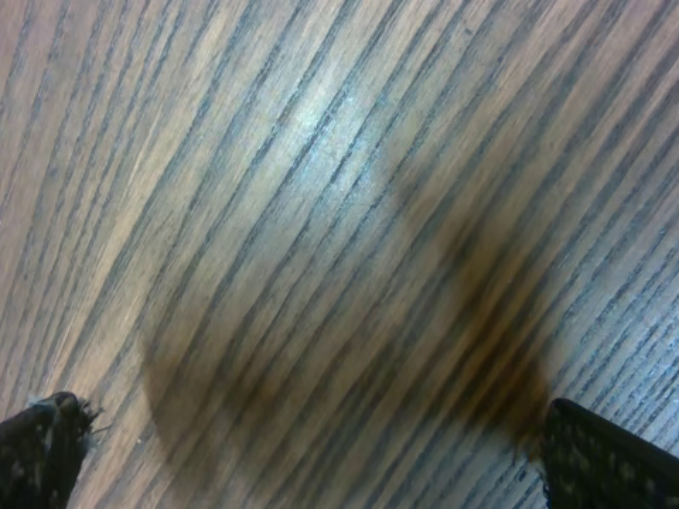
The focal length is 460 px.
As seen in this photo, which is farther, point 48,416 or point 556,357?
point 556,357

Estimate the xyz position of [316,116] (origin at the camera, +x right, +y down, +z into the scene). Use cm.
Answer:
(-0.5, -3.0, 10.1)

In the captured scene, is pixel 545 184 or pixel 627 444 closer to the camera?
pixel 627 444

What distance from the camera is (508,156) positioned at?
96 millimetres

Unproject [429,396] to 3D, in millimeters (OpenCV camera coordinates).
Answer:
(21, 33, 106)

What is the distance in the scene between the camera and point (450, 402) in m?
0.106

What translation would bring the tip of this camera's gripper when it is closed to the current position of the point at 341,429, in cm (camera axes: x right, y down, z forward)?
(0.4, 0.8, 1.6)

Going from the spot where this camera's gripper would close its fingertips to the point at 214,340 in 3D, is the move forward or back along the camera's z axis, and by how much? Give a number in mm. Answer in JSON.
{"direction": "forward", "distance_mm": 18}

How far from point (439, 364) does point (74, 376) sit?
0.319 ft

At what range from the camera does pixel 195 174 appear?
10.7cm

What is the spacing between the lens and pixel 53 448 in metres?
0.078

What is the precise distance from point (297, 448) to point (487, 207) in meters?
0.074

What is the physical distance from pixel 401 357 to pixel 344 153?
0.157 ft

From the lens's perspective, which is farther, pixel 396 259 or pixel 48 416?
pixel 396 259

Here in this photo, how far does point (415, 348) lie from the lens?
4.14 inches

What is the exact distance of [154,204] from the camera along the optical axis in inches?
4.34

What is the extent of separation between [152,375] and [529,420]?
9.3cm

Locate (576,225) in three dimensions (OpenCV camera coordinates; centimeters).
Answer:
(4.8, -0.6, 9.6)

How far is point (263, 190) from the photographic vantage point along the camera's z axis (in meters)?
0.105

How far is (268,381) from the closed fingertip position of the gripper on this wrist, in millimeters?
23

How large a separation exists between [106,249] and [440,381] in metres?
0.088

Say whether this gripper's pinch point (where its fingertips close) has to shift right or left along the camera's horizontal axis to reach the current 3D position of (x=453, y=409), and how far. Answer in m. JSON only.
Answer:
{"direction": "right", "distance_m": 0.030}

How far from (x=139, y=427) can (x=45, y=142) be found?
0.258 feet

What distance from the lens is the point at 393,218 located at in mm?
101

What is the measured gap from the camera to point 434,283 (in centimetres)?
10.2
